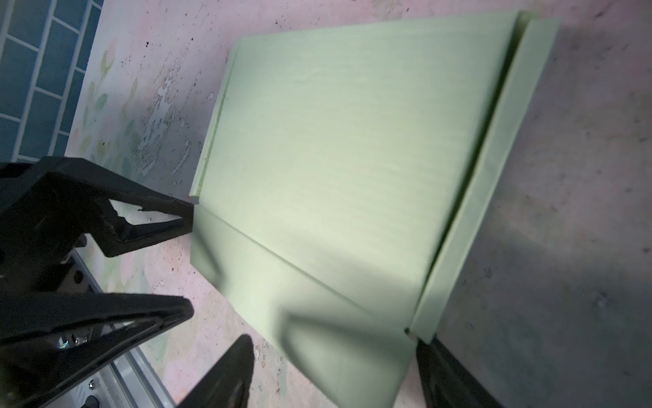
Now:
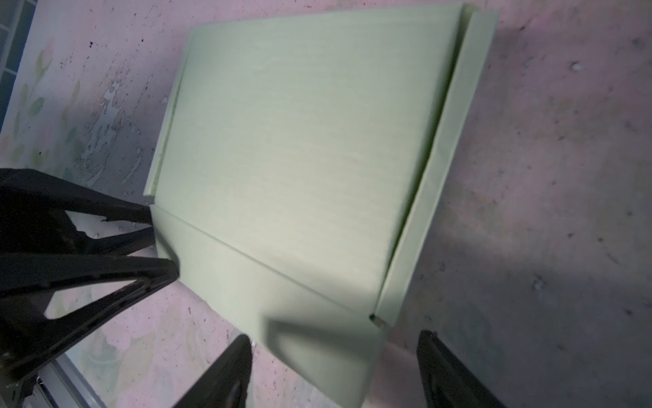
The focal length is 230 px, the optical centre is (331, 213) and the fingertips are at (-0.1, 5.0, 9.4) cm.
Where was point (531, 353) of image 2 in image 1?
[588, 374]
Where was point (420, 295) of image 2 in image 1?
[462, 300]
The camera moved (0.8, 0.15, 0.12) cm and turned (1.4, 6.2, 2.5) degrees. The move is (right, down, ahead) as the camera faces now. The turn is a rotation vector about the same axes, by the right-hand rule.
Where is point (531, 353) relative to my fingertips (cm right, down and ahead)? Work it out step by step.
In image 1: (588, 374)
Lens distortion: small
Corrected for the turn = (588, 374) rotated by (-1.4, -6.2, -2.5) degrees = (547, 355)
Shift in x = 547 - 531 = 16 px
Pixels from centre = 547 - 331 = 216 px
Depth = (focal length · move right - pixels from centre · move ahead) / shift = (230 · 0.8 - 216 · 0.12) / 16 = (184 - 25.92) / 16 = 158.08 / 16 = 9.9 cm
Right of the camera ≈ 8.6 cm
Down from the camera ≈ 5.6 cm
From the fingertips = (right, down, depth) - fingertips = (8.6, 5.6, 9.9) - (-0.1, 5.0, 9.4) = (8.7, 0.6, 0.5) cm
Between the fingers? no
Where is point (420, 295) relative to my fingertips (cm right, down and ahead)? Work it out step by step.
In image 1: (462, 300)
Lens distortion: small
Corrected for the turn = (462, 300) rotated by (-1.4, -6.2, -2.5) degrees = (435, 297)
Shift in x = 435 - 420 = 15 px
Pixels from centre = 435 - 331 = 104 px
Depth = (focal length · move right - pixels from centre · move ahead) / shift = (230 · 0.8 - 104 · 0.12) / 15 = (184 - 12.48) / 15 = 171.52 / 15 = 11.4 cm
Right of the camera ≈ 4.5 cm
Down from the camera ≈ 3.8 cm
From the fingertips = (right, down, depth) - fingertips = (4.5, 3.8, 11.4) - (-0.1, 5.0, 9.4) = (4.6, -1.2, 2.0) cm
Between the fingers? no
